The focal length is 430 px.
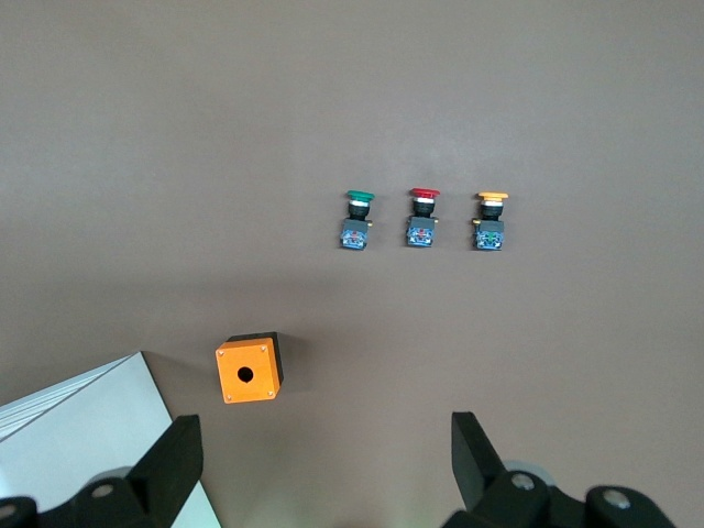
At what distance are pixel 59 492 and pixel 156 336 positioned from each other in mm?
250

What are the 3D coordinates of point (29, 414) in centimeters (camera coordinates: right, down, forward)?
(-36.0, 16.4, 46.7)

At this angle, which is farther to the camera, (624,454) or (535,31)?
(624,454)

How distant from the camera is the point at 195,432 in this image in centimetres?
14.7

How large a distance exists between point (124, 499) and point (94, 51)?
0.672 m

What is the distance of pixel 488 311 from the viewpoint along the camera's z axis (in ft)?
2.018

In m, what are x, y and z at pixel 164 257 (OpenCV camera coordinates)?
(-0.278, -0.011, 0.621)

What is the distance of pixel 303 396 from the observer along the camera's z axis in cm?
64.4

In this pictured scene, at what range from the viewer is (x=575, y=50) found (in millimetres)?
559

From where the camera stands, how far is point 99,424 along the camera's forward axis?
0.501 meters

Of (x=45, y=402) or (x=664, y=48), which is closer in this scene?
(x=45, y=402)

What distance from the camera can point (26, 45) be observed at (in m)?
0.585

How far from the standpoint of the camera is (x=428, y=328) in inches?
24.47

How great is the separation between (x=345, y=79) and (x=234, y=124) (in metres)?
0.166

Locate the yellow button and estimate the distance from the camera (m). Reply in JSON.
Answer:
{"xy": [491, 219], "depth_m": 0.579}

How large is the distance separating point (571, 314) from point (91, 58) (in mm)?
766

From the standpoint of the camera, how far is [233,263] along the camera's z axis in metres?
0.619
